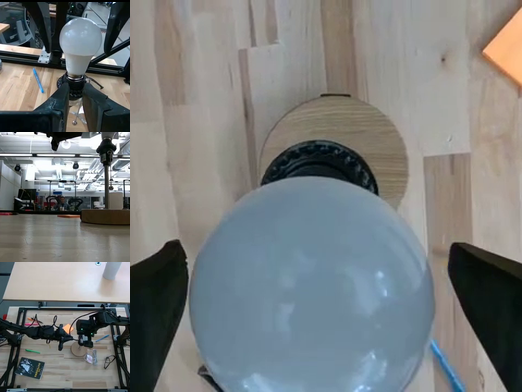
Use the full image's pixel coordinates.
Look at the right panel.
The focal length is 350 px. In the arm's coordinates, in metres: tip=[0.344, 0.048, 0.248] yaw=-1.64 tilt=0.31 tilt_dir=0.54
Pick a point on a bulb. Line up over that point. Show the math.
Bulb: pixel (308, 289)
Where the gripper would land: (324, 257)
Error right in the image ≈ -0.001 m
Error up in the image ≈ 0.000 m
Image right, in the arm's axes = (cos(yaw), sin(yaw)) = (cos(-1.64), sin(-1.64)) = (-0.069, -0.998)
Image up, in the arm's axes = (-sin(yaw), cos(yaw)) = (0.998, -0.069)
Move = error right · image right + error up · image up = -0.001 · (-0.069, -0.998) + 0.000 · (0.998, -0.069) = (0.000, 0.001) m
Goal = tip + move = (0.344, 0.048) + (0.000, 0.001) = (0.344, 0.049) m
Distance to move = √(0.000² + 0.001²) = 0.001 m
Lined up to begin with (within 0.02 m)? 0.001 < 0.02, so yes
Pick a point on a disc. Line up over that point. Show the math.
Disc: pixel (380, 137)
Where the gripper would land: (324, 257)
Error right in the image ≈ 0.032 m
Error up in the image ≈ 0.050 m
Image right, in the arm's axes = (cos(yaw), sin(yaw)) = (cos(-1.64), sin(-1.64)) = (-0.069, -0.998)
Image up, in the arm's axes = (-sin(yaw), cos(yaw)) = (0.998, -0.069)
Move = error right · image right + error up · image up = 0.032 · (-0.069, -0.998) + 0.050 · (0.998, -0.069) = (0.048, -0.035) m
Goal = tip + move = (0.344, 0.048) + (0.048, -0.035) = (0.392, 0.013) m
Distance to move = √(0.048² + (-0.035)²) = 0.059 m
Lined up to begin with (within 0.02 m)? 0.059 ≥ 0.02, so no
